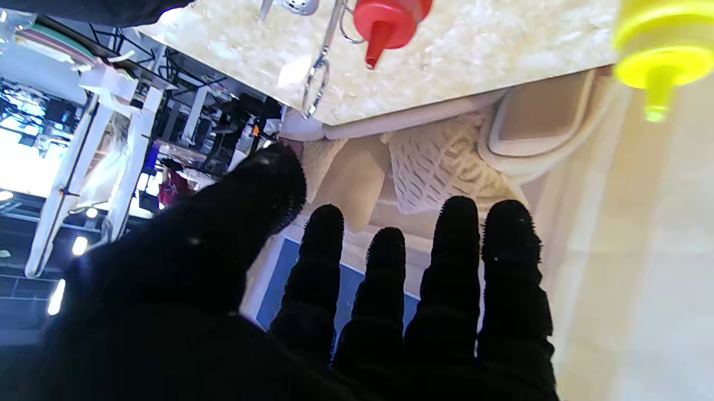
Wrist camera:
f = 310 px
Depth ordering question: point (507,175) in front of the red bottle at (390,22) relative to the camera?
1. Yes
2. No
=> 2.
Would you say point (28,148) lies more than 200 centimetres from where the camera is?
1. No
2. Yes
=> 2.
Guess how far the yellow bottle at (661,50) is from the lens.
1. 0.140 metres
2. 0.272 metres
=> 1.
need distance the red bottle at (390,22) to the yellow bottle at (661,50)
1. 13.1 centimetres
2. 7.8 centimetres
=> 1.
